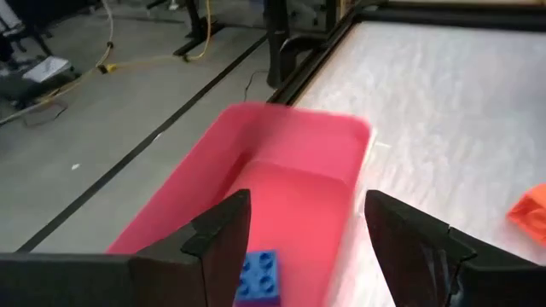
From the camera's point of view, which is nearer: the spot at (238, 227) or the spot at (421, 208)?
the spot at (238, 227)

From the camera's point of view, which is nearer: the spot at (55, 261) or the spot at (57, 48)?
the spot at (55, 261)

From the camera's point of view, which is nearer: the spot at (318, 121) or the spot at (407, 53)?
the spot at (318, 121)

